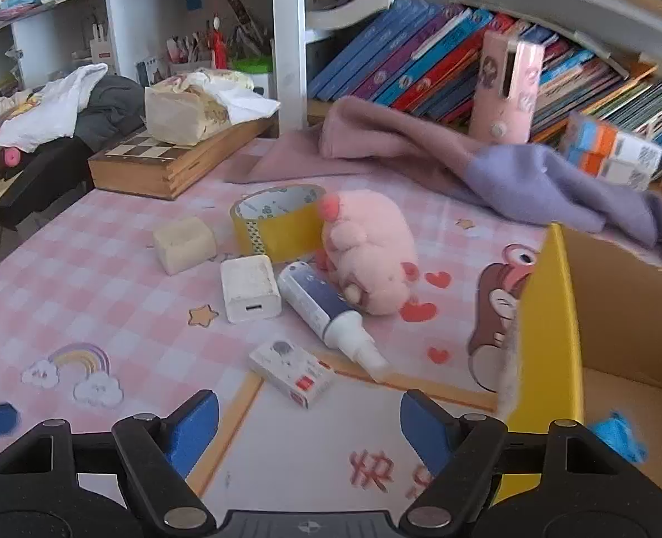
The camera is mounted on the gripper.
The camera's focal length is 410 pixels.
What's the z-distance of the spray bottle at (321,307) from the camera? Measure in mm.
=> 299 mm
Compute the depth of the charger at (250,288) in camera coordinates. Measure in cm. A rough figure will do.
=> 32 cm
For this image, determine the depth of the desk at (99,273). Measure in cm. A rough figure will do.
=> 37 cm
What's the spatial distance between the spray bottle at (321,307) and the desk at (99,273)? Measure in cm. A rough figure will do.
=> 23 cm
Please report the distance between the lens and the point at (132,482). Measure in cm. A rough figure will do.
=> 6 cm
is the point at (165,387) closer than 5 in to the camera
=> No
